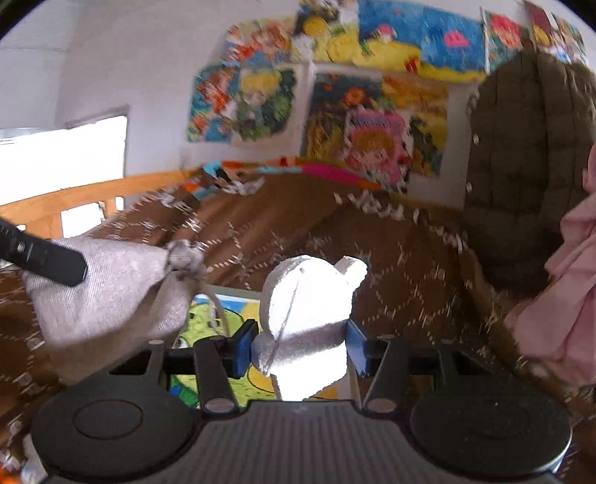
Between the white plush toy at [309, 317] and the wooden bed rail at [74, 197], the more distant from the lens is the wooden bed rail.
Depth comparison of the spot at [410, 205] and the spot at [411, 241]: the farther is the spot at [410, 205].
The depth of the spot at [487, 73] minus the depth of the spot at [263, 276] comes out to 181 mm.
